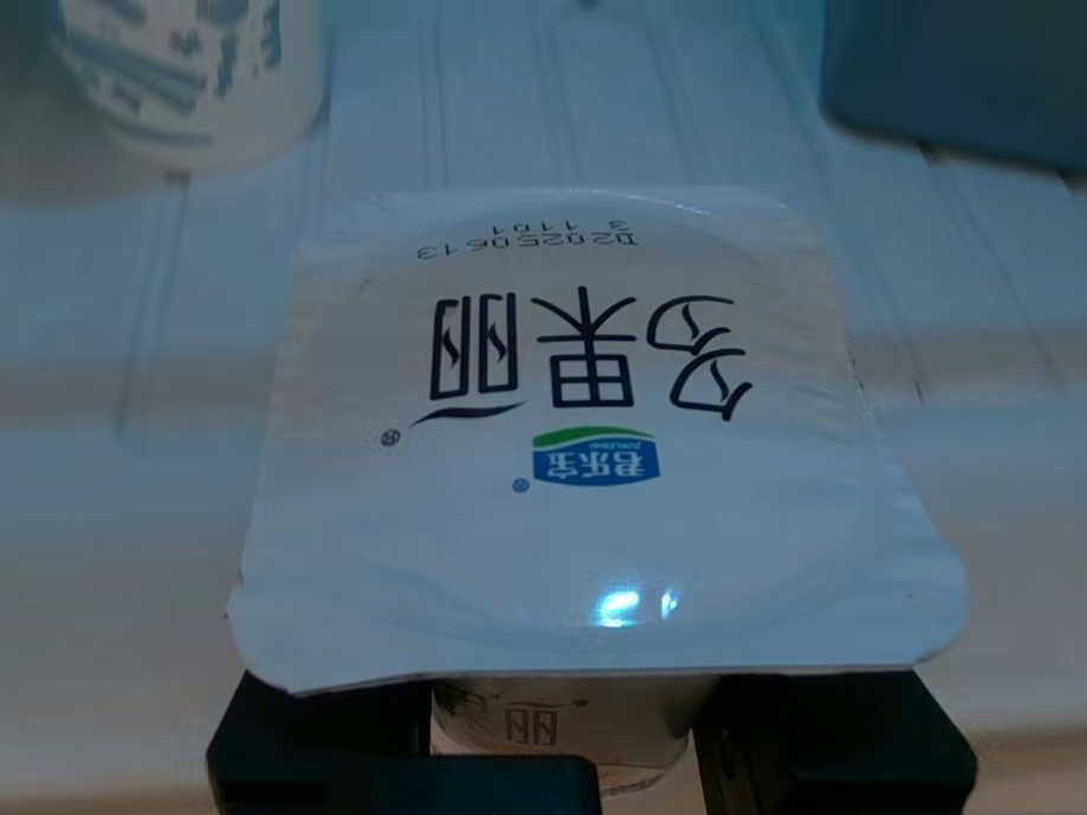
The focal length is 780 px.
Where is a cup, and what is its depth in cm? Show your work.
Pixel: (196, 69)
Edge pixels: (80, 83), (322, 83)
Size in the image = 322 - 80 = 242 px
Actual size ≈ 6.7 cm
Depth = focal length * actual size / size in the image = 780 * 6.7 / 242 = 21.6 cm
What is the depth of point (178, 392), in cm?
19.7
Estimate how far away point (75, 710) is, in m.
0.160
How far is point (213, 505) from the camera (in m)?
0.183
